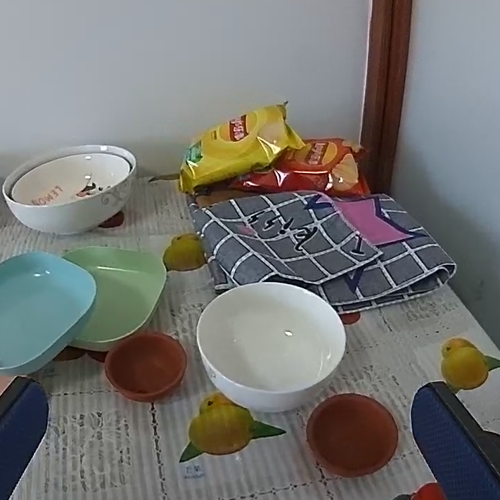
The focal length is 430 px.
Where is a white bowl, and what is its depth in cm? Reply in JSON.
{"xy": [270, 340], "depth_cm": 38.7}
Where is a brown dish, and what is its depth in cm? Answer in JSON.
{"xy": [352, 432], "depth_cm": 31.1}
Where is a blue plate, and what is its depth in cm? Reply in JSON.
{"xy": [24, 311], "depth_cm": 39.5}
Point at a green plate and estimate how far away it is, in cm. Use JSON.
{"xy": [129, 276], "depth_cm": 49.1}
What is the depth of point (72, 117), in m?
0.64
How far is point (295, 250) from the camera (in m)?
0.49
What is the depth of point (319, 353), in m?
0.36
